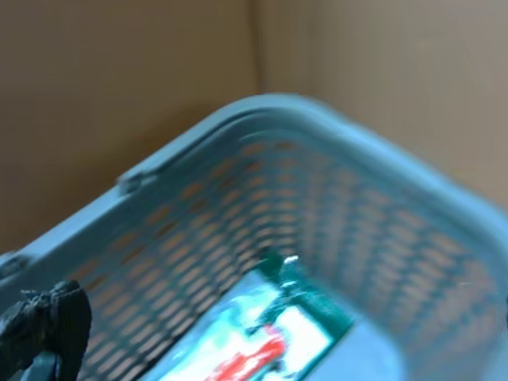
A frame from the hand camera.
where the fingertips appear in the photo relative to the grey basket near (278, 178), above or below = below
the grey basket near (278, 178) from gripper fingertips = 32.3 cm
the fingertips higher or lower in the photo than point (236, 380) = higher
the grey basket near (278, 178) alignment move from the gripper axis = left by 2.2 cm, down by 12.8 cm
